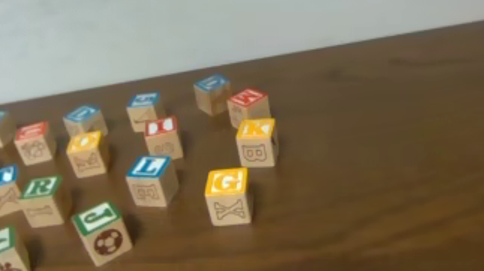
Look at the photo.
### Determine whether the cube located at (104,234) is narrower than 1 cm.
No.

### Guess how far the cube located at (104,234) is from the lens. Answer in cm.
About 34.3 cm.

